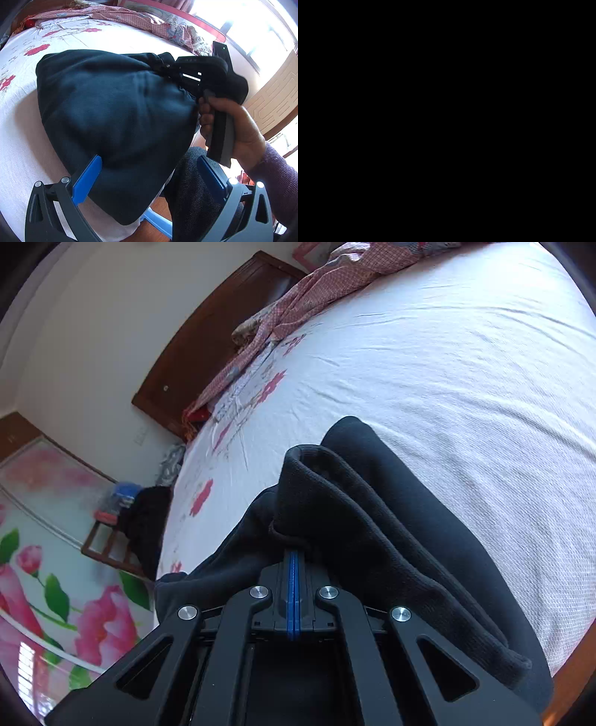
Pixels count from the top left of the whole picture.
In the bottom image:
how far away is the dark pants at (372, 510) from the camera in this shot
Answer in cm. 9.3 centimetres
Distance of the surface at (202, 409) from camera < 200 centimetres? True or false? True
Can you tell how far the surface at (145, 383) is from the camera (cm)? 143.5 centimetres
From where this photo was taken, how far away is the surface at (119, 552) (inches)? 39.9 inches
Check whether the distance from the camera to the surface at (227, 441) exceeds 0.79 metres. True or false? False
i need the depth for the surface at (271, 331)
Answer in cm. 84.9 centimetres
